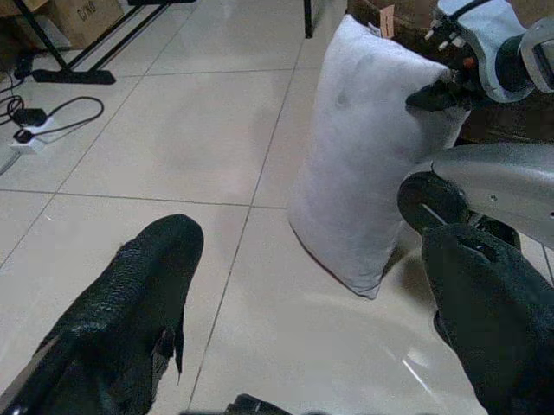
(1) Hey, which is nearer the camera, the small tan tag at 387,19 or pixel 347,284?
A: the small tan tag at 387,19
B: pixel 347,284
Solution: A
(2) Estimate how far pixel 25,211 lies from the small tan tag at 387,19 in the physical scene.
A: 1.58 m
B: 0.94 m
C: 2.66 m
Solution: B
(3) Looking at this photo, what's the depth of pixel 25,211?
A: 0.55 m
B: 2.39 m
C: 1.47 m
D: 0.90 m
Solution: D
